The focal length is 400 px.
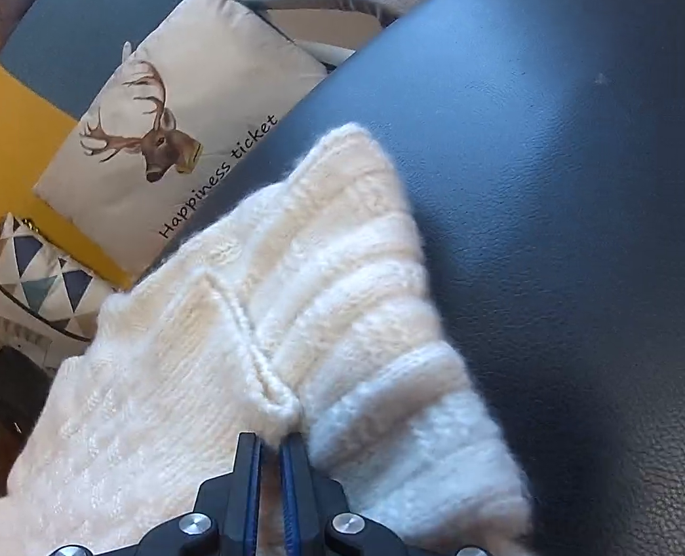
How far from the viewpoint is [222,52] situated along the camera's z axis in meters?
0.544

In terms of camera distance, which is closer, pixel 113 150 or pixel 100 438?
pixel 100 438

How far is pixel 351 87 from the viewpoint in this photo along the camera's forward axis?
0.773ft

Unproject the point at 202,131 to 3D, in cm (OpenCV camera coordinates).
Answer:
(-20.8, -23.7, 57.8)

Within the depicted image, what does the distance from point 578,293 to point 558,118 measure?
0.249 feet

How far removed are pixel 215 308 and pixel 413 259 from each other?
0.080m

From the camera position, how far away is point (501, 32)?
0.179 meters

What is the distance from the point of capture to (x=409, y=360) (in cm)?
10.3

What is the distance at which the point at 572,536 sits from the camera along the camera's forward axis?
3.02 inches

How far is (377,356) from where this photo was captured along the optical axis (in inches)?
4.24

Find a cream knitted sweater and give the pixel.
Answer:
(173,389)

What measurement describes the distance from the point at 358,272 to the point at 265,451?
0.063m

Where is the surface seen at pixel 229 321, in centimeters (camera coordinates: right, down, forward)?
(-4.2, 1.6, 14.6)

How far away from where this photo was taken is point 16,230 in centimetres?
58.2

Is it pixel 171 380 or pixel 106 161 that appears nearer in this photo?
pixel 171 380

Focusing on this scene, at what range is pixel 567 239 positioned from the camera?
0.117 meters

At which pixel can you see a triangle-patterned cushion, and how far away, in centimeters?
(43, 284), 61.7 centimeters

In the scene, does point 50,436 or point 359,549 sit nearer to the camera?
point 359,549

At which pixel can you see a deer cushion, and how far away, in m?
(173,141), 0.571 m

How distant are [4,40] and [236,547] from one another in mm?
1012
